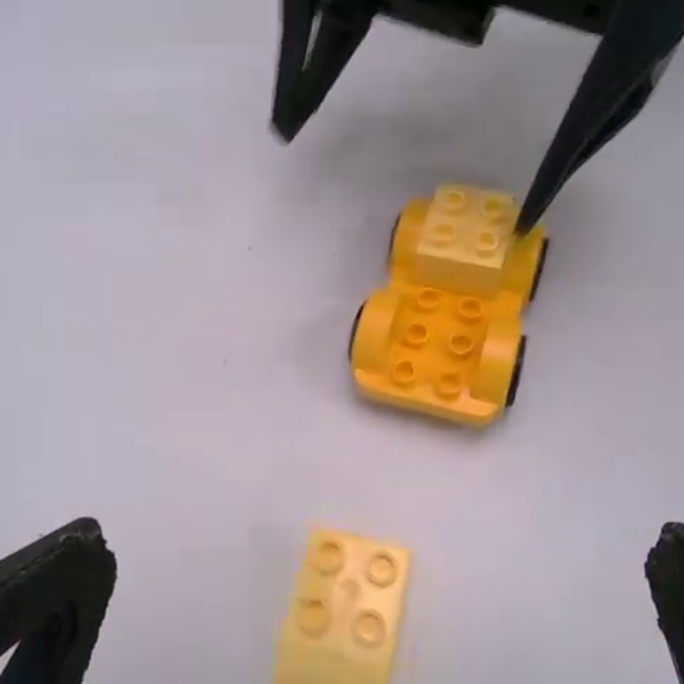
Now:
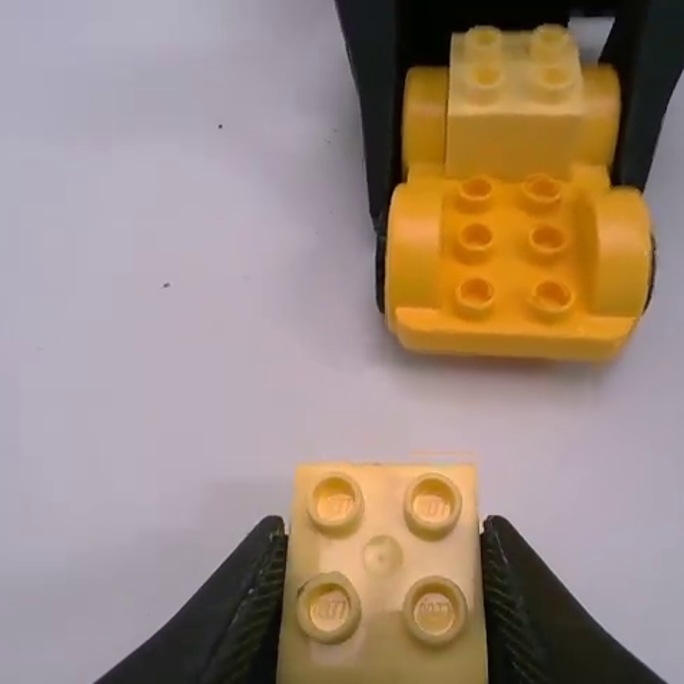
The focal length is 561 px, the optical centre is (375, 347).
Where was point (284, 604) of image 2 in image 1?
on the gripper
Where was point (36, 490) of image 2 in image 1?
[164, 487]
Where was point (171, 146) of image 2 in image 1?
[238, 230]
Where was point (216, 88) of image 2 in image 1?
[270, 178]
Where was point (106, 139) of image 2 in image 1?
[190, 222]
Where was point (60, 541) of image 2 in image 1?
[182, 520]
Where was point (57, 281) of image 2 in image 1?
[164, 338]
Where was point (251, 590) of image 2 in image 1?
on the gripper
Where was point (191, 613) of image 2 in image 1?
on the gripper
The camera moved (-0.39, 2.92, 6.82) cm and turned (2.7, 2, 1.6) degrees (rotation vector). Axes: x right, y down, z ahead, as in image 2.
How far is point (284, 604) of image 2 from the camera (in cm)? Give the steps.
In image 1: it moves with the camera, so can't triangulate
Depth by eye ≈ 8.8 cm
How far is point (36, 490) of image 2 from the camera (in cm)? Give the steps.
In image 1: (164, 487)
Lens distortion: small
Without the rotation = (164, 487) rotated by (-2.7, -2, -1.6) degrees = (143, 524)
Disparity in x = 143 − 36 = 107 px
Pixels from centre = 143 − 375 = -232 px
Depth = (focal length × move right − pixels from centre × move ahead) ÷ disparity = (561 × (-0.39) − (-232) × 6.82) ÷ 107 = (-218.79 − (-1582.24)) ÷ 107 = 1363.45 ÷ 107 = 12.7 cm
